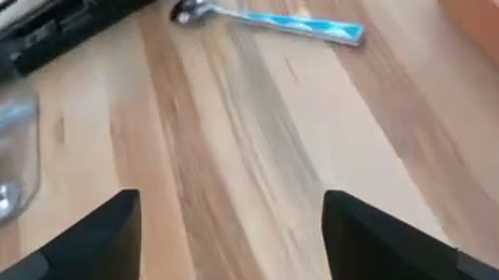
1. What depth does the camera see the blue-handled spoon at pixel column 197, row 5 at? A rough figure will do.
41 centimeters
